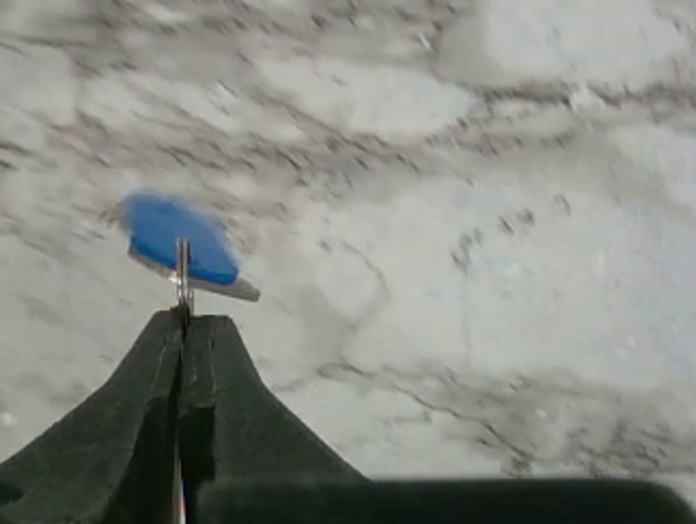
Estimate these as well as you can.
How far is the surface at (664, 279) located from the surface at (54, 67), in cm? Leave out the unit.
22.2

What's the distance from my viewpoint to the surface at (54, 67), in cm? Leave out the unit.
29.6

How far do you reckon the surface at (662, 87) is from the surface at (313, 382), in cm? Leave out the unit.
15.3

